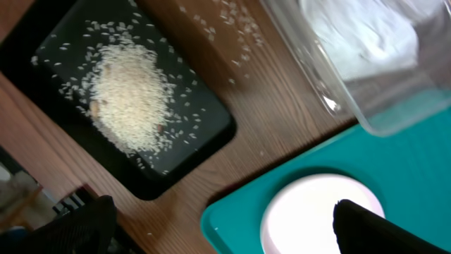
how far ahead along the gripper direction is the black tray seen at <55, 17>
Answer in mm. 251 millimetres
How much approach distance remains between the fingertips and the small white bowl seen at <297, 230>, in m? 0.19 metres
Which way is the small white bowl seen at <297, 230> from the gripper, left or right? Right
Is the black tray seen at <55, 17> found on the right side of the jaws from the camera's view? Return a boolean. False
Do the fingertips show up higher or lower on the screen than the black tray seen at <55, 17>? Lower
